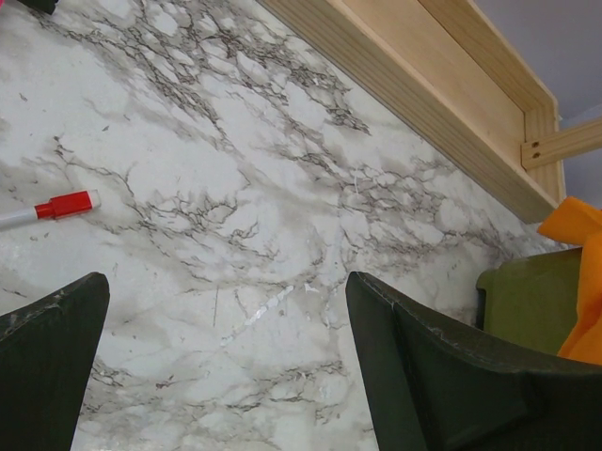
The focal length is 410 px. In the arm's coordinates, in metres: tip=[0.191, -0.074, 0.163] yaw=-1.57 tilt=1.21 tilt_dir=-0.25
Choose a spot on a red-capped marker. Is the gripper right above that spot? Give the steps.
Red-capped marker: pixel (71, 204)
Spot straight below the gripper: (112, 309)
Offset right in the image ≈ -0.035 m
Offset up in the image ≈ 0.064 m
Image right, in the arm's axes = (cos(yaw), sin(yaw)) = (cos(-1.57), sin(-1.57)) = (0.001, -1.000)
Image up, in the arm's axes = (-sin(yaw), cos(yaw)) = (1.000, 0.001)
Move = offset right * image right + offset up * image up = -0.035 * (0.001, -1.000) + 0.064 * (1.000, 0.001) = (0.064, 0.035) m
Goal = tip + move = (0.191, -0.074) + (0.064, 0.035) = (0.255, -0.039) m
Length of the move = sqrt(0.064^2 + 0.035^2) = 0.073 m
Lined up (within 0.02 m)? 0.073 >= 0.02, so no
